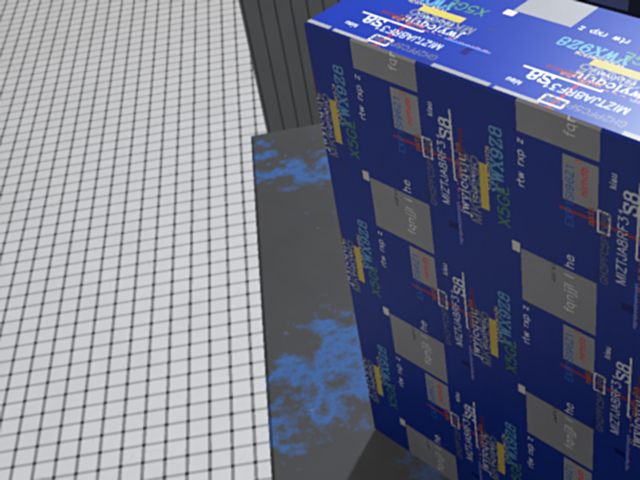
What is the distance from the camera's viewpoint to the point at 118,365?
5.777ft

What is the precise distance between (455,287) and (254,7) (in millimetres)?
642

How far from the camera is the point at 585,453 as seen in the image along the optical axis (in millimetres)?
364

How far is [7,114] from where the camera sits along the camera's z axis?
2.48m

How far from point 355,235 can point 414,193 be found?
49 millimetres

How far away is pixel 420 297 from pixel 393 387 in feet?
0.23

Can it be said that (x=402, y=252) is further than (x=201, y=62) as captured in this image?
No

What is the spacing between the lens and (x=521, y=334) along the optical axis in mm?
354

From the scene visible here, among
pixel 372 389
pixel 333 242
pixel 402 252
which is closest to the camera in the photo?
pixel 402 252

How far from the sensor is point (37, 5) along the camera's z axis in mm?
2938

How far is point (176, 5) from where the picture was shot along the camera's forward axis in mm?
2805

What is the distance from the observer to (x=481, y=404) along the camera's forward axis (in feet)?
1.31

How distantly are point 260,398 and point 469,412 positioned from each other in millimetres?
1269

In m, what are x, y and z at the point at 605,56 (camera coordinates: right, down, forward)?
(0.083, -0.053, 0.305)

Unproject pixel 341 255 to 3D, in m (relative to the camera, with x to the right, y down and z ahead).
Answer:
(0.012, 0.009, 0.579)

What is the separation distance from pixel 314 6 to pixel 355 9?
627 mm

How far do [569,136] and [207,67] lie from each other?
228.5 centimetres

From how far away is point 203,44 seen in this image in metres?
2.61

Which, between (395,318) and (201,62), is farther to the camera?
(201,62)

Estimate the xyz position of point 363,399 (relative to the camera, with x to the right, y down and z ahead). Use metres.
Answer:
(0.021, 0.075, 0.494)

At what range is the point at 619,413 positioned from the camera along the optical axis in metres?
0.34

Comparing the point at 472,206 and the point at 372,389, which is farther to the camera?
the point at 372,389

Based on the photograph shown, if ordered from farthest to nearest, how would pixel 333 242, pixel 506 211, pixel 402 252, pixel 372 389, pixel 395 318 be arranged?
pixel 333 242 → pixel 372 389 → pixel 395 318 → pixel 402 252 → pixel 506 211
